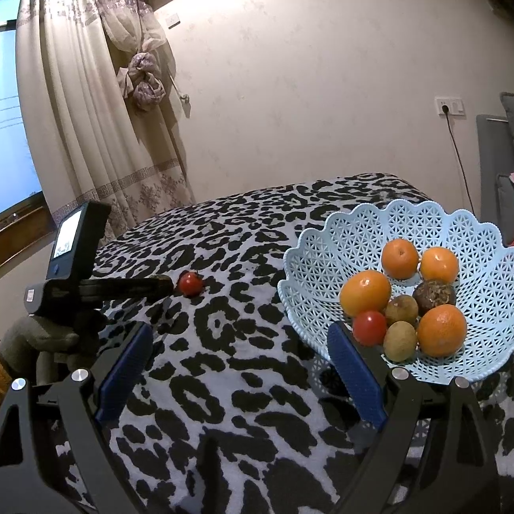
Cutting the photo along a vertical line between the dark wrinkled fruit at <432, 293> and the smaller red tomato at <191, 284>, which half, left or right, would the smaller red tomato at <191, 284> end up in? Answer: Left
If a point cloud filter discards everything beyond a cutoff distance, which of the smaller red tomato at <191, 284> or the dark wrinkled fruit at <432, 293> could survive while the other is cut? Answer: The dark wrinkled fruit
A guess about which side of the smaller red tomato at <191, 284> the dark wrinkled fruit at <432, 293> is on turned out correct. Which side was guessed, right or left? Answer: Right
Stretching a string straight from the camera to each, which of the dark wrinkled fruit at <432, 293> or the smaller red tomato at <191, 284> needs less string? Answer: The dark wrinkled fruit
